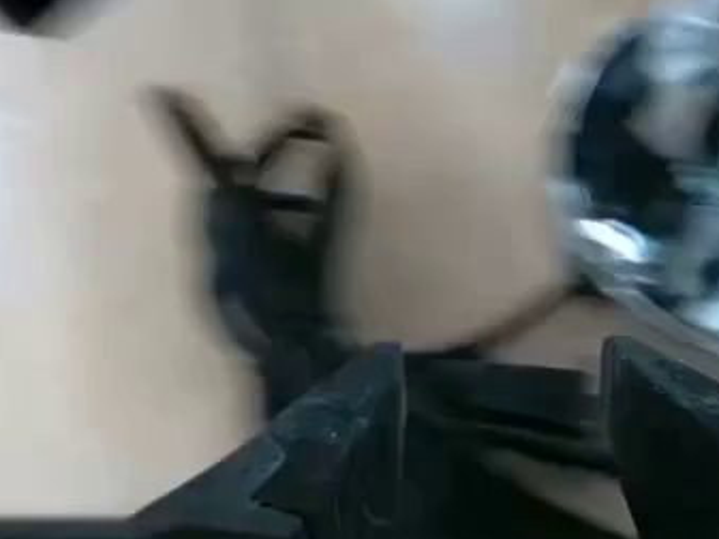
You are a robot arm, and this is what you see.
Q: How distant is point <71, 437> from point <356, 116>?
a) 5.2 centimetres
b) 10.5 centimetres
c) 2.5 centimetres
A: b
Q: Point <356, 116> — depth?
a) 27.3 centimetres
b) 18.9 centimetres
A: b
Q: How much more distant than point <375, 262> is point <22, 71>?
a) 1.3 centimetres
b) 5.8 centimetres
c) 12.2 centimetres
d) 2.8 centimetres
A: b
Q: Estimate the camera's range to point <225, 244>.
a) 30.2 centimetres
b) 17.9 centimetres
c) 50.8 centimetres
A: b
